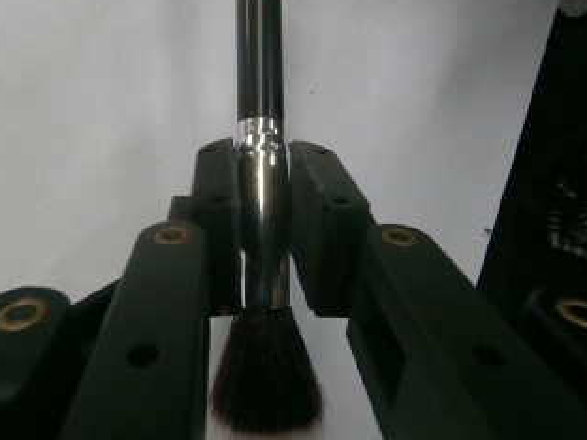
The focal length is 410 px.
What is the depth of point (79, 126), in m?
0.151
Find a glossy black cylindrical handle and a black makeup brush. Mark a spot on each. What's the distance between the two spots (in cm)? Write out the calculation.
Glossy black cylindrical handle: at (260, 44), depth ~ 9.4 cm
Black makeup brush: at (264, 399), depth ~ 8.4 cm
Offset in the image plane ~ 7.8 cm
Depth offset = 9.4 - 8.4 = 1.0 cm
Distance = sqrt(offset in the image plane**2 + depth offset**2) = sqrt(7.8**2 + 1.0**2) = 7.9 cm
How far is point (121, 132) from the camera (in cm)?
15.2
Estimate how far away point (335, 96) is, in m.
0.164
